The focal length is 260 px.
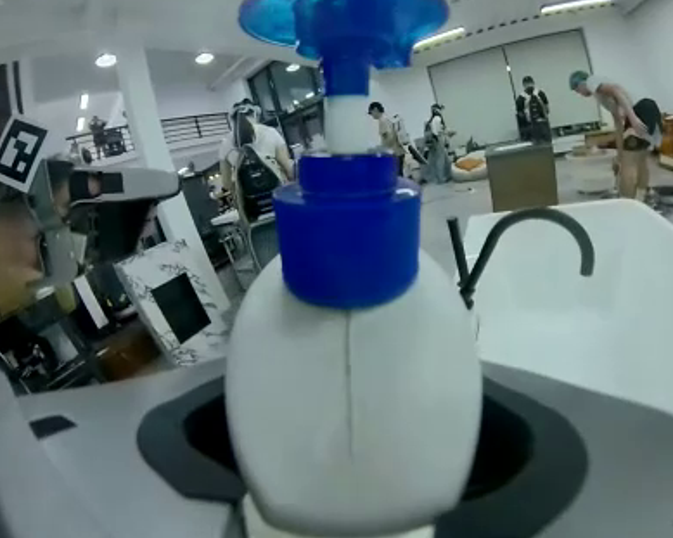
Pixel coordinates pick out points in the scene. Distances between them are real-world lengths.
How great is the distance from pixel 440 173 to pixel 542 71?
3.091m

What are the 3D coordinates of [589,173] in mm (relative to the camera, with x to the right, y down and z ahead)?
(2690, -920, 1937)

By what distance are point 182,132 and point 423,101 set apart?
738.5 centimetres

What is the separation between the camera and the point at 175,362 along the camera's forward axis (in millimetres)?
1658

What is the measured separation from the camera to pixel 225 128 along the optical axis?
27.855 feet

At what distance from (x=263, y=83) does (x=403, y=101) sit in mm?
5187

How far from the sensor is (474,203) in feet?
10.066

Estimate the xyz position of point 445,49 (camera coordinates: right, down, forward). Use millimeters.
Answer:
(2314, -4673, 4112)

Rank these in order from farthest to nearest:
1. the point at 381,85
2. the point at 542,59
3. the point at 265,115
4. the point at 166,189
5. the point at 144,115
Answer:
the point at 265,115 → the point at 381,85 → the point at 542,59 → the point at 144,115 → the point at 166,189

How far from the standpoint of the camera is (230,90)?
308.72 inches

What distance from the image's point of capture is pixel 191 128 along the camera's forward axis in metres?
7.361

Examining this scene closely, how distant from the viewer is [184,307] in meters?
1.705

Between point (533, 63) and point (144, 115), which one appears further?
point (533, 63)

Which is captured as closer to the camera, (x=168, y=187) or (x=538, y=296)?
(x=168, y=187)

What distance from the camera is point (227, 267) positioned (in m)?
2.701

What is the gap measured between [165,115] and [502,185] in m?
9.080

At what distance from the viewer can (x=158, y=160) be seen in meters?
1.843

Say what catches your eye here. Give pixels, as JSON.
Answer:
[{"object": "blue-capped white plastic bottle", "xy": [353, 372]}]
